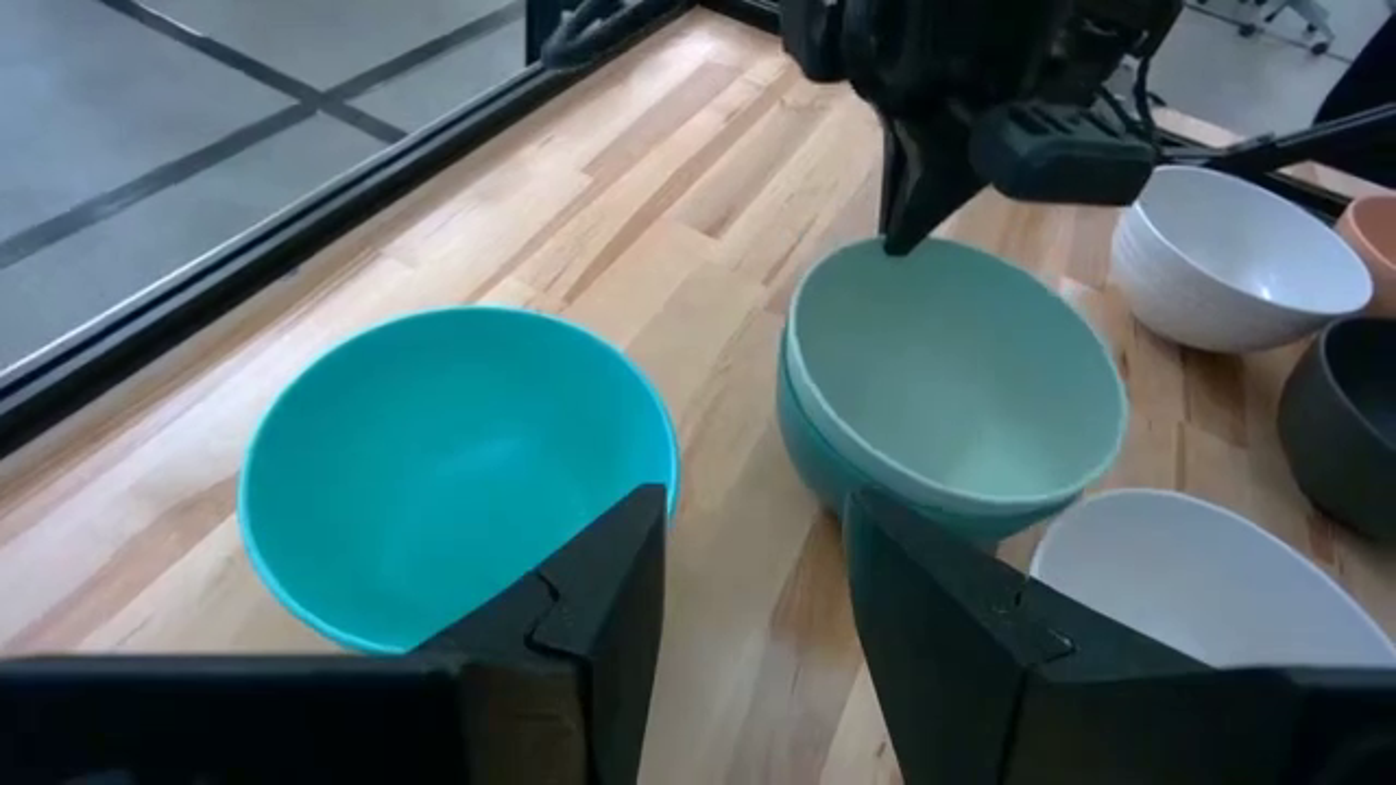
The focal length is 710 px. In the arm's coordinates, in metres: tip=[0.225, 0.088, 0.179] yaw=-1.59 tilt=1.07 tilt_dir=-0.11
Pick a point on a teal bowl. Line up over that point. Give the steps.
Teal bowl: at (840, 469)
Going straight down, the gripper lands: below the picture
Offset right in the picture ≈ 0.069 m
Offset up in the picture ≈ 0.110 m
Picture right, in the arm's axes = (cos(yaw), sin(yaw)) = (cos(-1.59), sin(-1.59)) = (-0.019, -1.000)
Picture up, in the arm's axes = (-sin(yaw), cos(yaw)) = (1.000, -0.019)
Move = offset right × picture right + offset up × picture up = 0.069 × (-0.019, -1.000) + 0.110 × (1.000, -0.019) = (0.109, -0.071) m
Target = tip + move = (0.225, 0.088) + (0.109, -0.071) = (0.334, 0.017) m
Length of the move = √(0.109² + (-0.071)²) = 0.130 m
Lined up before the move (within 0.02 m)? 0.130 ≥ 0.02, so no
